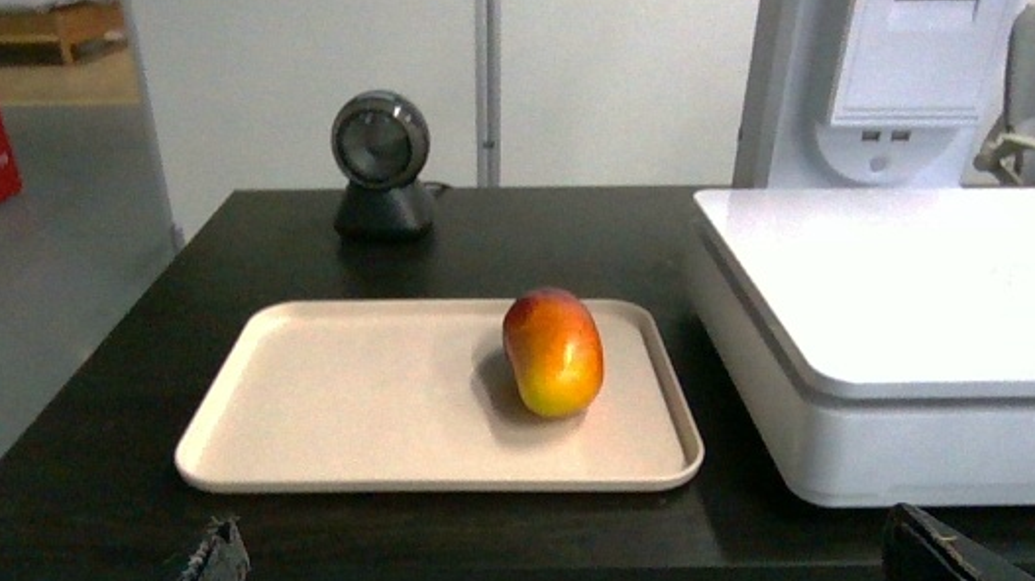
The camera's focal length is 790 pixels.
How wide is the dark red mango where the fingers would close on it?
Around 0.057 meters.
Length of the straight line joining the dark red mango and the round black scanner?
Around 0.350 meters.
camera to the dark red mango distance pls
Around 0.467 meters.
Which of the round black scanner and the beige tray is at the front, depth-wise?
The beige tray.
